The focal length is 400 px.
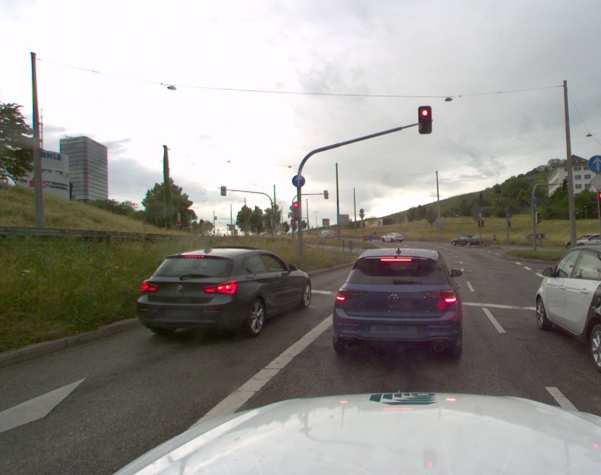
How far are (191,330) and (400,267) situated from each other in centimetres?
339

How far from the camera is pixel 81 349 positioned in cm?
663

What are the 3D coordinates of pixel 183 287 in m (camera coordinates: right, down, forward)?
(-1.59, 0.73, 6.46)

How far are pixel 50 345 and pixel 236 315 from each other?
2.45 meters

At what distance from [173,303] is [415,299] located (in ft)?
11.9

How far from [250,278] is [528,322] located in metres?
5.14

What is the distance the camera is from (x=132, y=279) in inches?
321

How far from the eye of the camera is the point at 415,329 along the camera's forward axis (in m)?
4.70

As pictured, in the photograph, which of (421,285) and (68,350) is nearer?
(421,285)

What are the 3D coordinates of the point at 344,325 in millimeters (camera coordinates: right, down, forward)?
(588, 1071, 4959)

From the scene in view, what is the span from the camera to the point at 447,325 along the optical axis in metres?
4.58

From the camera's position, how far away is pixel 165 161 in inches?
2012

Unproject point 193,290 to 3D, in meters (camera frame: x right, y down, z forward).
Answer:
(-1.46, 0.77, 6.47)

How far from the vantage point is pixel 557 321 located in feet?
17.8

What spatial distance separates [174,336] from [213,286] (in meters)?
0.94

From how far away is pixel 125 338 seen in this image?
282 inches

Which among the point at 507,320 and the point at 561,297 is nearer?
the point at 561,297

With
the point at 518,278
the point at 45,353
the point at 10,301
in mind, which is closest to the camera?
the point at 45,353

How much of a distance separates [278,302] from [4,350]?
3735 mm

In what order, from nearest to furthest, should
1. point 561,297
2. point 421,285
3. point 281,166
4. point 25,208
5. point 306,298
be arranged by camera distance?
point 421,285 → point 561,297 → point 306,298 → point 281,166 → point 25,208

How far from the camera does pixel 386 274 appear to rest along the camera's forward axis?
16.7 feet

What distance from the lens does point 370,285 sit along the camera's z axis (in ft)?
16.2

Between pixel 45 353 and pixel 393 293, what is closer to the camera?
pixel 393 293
